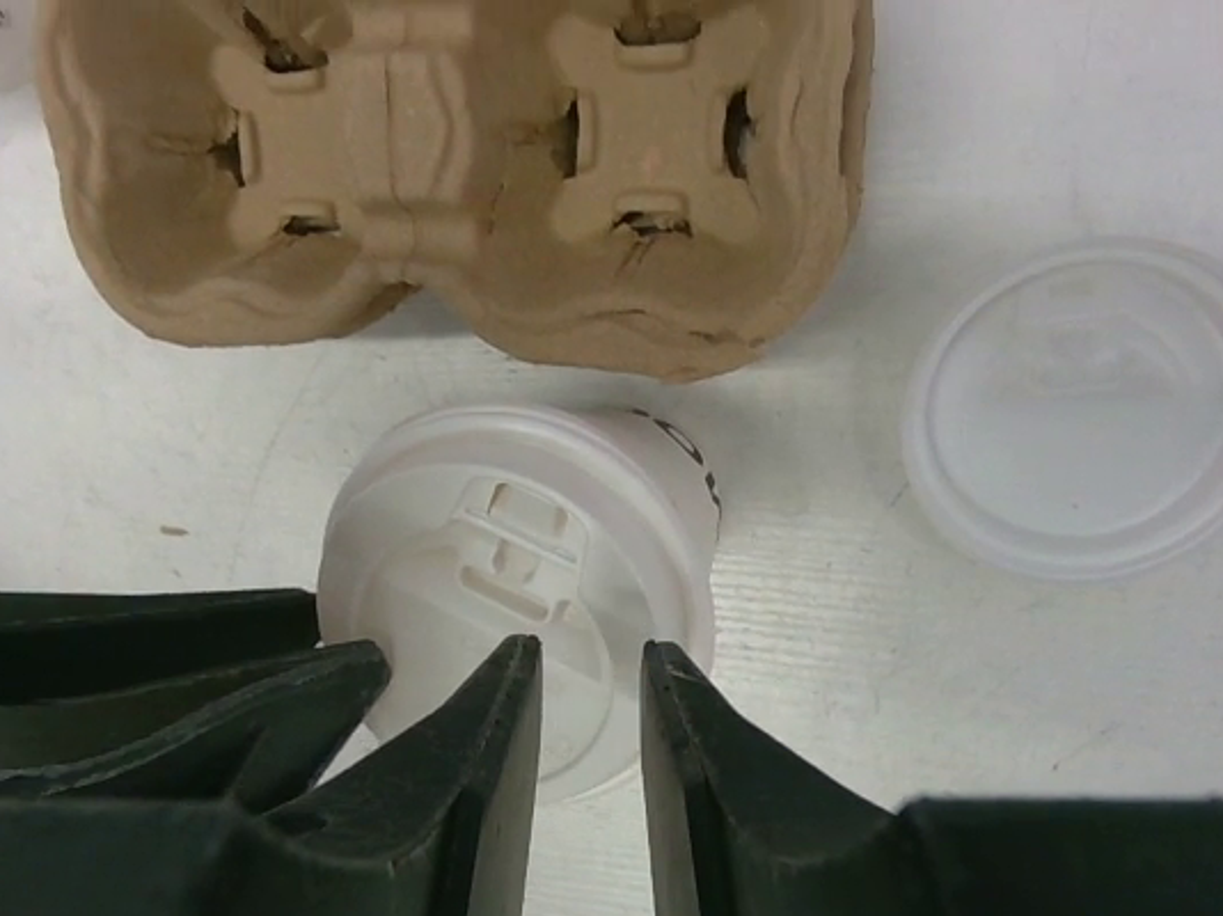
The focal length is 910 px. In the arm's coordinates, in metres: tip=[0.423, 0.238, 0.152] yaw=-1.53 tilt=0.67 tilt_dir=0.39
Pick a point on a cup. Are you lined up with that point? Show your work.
Cup: pixel (495, 550)
Spot straight below the gripper: (619, 618)
Error right in the picture ≈ -0.026 m
Error up in the picture ≈ 0.010 m
Picture right, in the arm's axes = (cos(yaw), sin(yaw)) = (cos(-1.53), sin(-1.53)) = (0.041, -0.999)
Picture up, in the arm's axes = (-sin(yaw), cos(yaw)) = (0.999, 0.041)
Move = error right × picture right + error up × picture up = -0.026 × (0.041, -0.999) + 0.010 × (0.999, 0.041) = (0.009, 0.026) m
New position = tip + move = (0.423, 0.238) + (0.009, 0.026) = (0.432, 0.264) m
Length of the move = √(0.009² + 0.026²) = 0.028 m
Lined up (within 0.02 m)? 0.028 ≥ 0.02, so no
